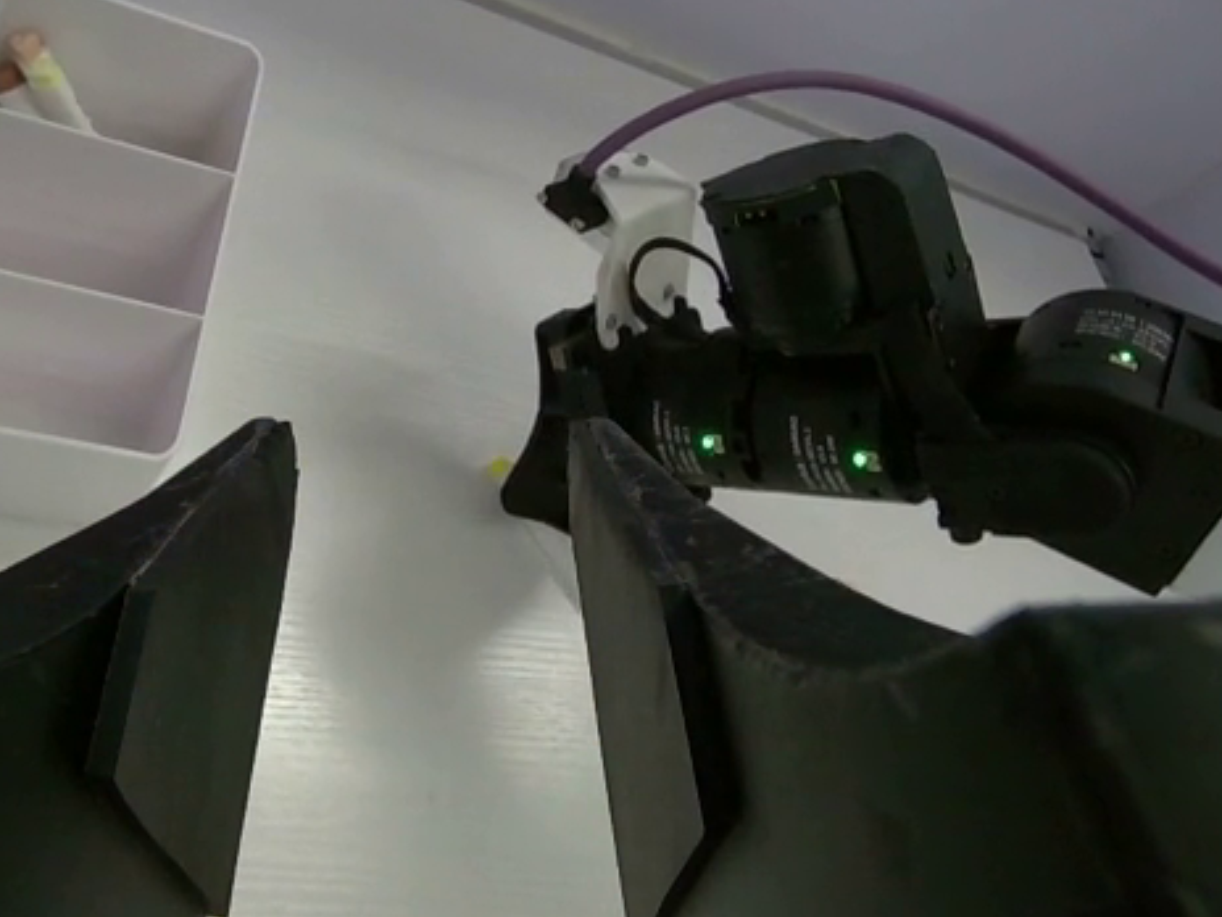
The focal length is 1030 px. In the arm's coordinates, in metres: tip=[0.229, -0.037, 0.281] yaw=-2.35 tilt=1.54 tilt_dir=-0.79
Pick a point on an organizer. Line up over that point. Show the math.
Organizer: pixel (72, 362)
Going straight down, the gripper lands at: (101, 813)
Gap right in the image: about -0.048 m
Gap up in the image: about 0.142 m
Image right, in the arm's axes = (cos(yaw), sin(yaw)) = (cos(-2.35), sin(-2.35)) = (-0.703, -0.711)
Image up, in the arm's axes = (-sin(yaw), cos(yaw)) = (0.711, -0.703)
Move = gap right * image right + gap up * image up = -0.048 * (-0.703, -0.711) + 0.142 * (0.711, -0.703) = (0.135, -0.066) m
Goal = tip + move = (0.229, -0.037) + (0.135, -0.066) = (0.364, -0.103) m
Distance to move = sqrt(0.135^2 + (-0.066)^2) = 0.150 m
Lined up to begin with (within 0.02 m)? 0.150 >= 0.02, so no
